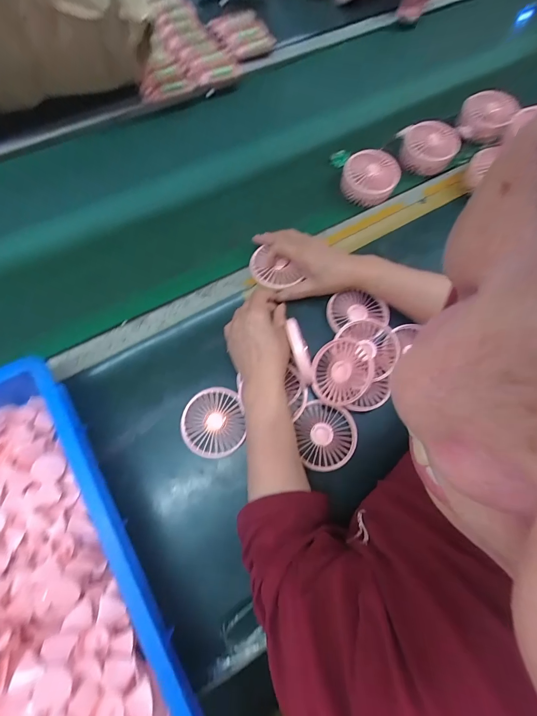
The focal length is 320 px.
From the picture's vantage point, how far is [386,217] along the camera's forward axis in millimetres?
524

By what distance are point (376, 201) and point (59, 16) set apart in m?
0.562

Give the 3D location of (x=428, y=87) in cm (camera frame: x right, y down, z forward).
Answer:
(34.3, -58.1, 67.8)

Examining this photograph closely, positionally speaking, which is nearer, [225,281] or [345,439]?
[345,439]

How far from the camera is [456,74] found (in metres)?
0.681

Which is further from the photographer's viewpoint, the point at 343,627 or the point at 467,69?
the point at 467,69

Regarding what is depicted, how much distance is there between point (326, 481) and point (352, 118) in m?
0.767

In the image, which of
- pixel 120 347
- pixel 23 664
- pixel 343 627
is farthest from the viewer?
pixel 120 347

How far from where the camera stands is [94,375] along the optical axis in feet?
1.400

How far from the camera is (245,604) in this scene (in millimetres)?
369

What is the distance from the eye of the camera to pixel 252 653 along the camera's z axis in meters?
0.349

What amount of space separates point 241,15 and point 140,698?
112.6 centimetres

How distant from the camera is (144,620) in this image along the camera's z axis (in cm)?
30.7

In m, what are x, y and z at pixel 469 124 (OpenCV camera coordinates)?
(0.363, -0.423, 0.571)

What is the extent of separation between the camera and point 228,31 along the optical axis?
0.664 m

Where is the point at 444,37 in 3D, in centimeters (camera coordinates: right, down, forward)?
(45.2, -82.0, 80.9)

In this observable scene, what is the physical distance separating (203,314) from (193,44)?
24.96 inches

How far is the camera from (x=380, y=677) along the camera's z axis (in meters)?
0.136

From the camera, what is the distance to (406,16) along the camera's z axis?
26.95 inches

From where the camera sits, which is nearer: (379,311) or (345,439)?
(345,439)

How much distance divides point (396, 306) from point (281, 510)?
32.1cm

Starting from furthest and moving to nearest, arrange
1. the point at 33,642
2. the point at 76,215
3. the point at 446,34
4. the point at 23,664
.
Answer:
the point at 446,34, the point at 76,215, the point at 33,642, the point at 23,664
